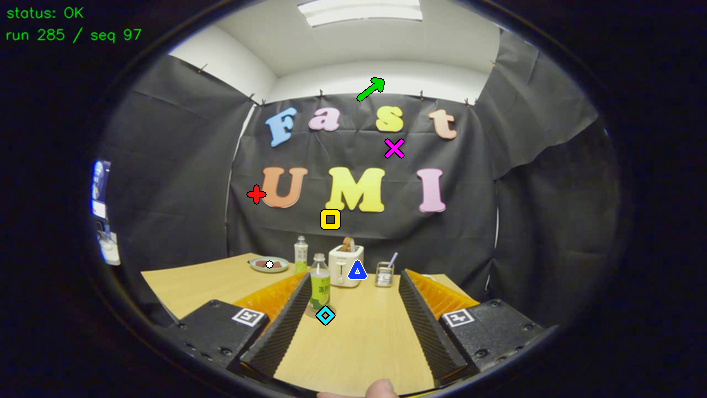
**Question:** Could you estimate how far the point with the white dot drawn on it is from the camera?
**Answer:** approx. 0.758 meters

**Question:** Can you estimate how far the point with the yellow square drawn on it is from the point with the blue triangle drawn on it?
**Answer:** approx. 0.411 meters

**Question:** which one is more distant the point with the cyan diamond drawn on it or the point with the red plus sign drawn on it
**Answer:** the point with the red plus sign drawn on it

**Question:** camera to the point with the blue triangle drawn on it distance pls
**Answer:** approx. 0.660 meters

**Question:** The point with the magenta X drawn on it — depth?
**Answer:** approx. 1.026 meters

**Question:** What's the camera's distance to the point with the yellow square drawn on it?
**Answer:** approx. 0.987 meters

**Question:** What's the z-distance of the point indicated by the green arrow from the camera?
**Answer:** approx. 1.197 meters

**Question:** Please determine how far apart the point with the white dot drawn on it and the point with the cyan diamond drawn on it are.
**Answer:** approx. 0.505 meters

